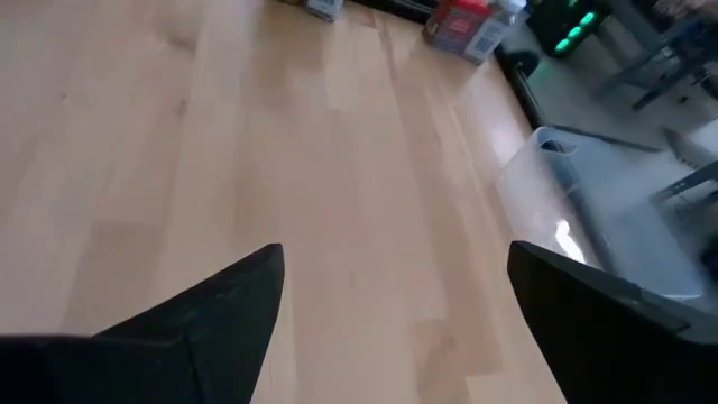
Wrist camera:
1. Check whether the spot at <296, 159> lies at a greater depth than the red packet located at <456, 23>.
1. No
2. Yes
1. No
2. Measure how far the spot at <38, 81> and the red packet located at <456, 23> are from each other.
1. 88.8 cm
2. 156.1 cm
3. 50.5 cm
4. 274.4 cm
3. 50.5 cm
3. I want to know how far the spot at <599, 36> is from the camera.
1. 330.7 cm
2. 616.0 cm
1. 330.7 cm
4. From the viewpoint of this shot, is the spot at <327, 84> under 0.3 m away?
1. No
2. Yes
1. No
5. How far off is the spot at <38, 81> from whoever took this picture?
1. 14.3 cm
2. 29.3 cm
2. 29.3 cm
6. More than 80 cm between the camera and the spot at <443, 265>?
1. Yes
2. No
2. No
